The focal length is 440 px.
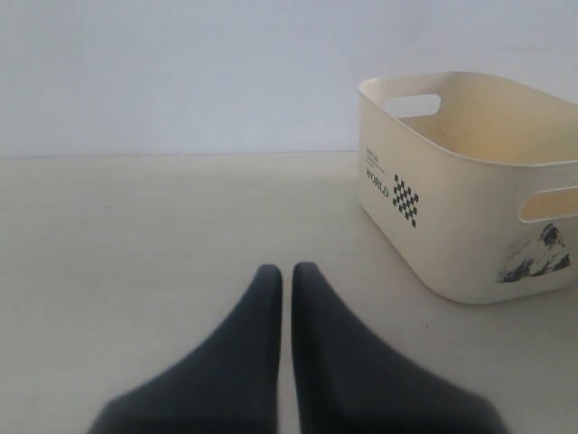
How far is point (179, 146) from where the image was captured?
691mm

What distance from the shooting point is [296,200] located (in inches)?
22.61

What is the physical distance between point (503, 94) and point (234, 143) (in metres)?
0.376

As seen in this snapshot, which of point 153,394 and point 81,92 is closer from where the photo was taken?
point 153,394

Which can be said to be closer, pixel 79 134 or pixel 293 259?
pixel 293 259

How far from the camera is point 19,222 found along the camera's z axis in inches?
20.95

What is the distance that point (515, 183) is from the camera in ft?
1.066

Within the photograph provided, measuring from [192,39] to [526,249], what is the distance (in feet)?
1.570

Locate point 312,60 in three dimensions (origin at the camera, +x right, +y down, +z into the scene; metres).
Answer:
(0.035, -0.194, 0.631)

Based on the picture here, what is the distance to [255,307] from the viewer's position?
0.299 ft

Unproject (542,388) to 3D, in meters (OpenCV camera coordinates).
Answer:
(0.184, 0.138, 0.324)

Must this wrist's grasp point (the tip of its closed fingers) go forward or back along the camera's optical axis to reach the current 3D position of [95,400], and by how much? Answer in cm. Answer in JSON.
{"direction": "forward", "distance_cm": 20.7}

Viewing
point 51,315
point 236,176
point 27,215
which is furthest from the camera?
point 236,176

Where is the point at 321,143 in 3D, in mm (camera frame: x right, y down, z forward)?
(53, -85, 701)

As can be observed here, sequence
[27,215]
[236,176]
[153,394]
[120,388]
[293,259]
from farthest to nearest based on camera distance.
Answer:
[236,176] → [27,215] → [293,259] → [120,388] → [153,394]

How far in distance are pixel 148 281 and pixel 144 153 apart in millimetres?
310

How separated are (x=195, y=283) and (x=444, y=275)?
0.231 meters

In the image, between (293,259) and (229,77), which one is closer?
(293,259)

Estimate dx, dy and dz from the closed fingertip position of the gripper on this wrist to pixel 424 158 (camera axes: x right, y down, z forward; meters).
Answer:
(0.113, -0.064, 0.250)

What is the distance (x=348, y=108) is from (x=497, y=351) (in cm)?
41.5

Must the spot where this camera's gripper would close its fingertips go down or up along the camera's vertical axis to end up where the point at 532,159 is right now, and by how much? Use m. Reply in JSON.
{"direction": "up", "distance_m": 0.073}

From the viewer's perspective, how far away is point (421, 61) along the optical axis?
2.102 feet

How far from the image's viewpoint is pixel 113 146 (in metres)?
0.686

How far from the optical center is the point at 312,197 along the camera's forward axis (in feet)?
1.908

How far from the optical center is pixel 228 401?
2.20 inches

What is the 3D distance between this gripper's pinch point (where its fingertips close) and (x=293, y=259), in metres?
0.344

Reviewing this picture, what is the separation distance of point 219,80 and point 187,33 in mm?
76
